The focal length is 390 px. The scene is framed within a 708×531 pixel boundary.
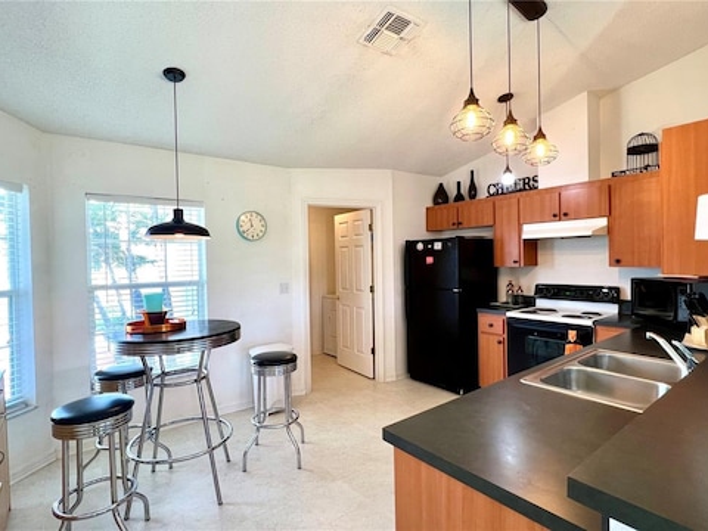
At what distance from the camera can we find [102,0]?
185 centimetres

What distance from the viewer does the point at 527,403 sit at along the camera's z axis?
4.39ft

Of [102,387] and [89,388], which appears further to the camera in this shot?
[89,388]

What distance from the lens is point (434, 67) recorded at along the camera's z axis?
2.73m

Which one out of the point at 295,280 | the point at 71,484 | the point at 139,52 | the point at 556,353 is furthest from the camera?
the point at 295,280

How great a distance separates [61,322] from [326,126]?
250cm

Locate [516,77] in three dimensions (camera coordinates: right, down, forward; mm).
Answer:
(1277, -1470, 2998)

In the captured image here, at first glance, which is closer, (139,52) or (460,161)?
(139,52)

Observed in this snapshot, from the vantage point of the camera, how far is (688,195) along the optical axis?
2.51m

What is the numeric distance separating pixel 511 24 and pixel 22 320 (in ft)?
12.3

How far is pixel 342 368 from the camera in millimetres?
4990

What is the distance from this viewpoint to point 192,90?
2.57 meters

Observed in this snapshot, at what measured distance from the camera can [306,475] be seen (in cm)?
255

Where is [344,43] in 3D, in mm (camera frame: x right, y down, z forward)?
(-55, -1360, 2376)

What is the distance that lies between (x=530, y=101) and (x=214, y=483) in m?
3.77

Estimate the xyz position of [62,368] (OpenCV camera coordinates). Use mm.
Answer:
(-2118, 745, 2879)

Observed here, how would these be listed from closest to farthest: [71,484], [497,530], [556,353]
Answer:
[497,530]
[71,484]
[556,353]

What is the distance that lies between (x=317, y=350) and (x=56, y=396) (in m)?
3.37

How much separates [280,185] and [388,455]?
263cm

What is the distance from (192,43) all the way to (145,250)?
68.6 inches

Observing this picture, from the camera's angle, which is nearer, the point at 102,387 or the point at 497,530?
the point at 497,530

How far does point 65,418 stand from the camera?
5.94ft

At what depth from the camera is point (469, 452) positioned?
1.02m
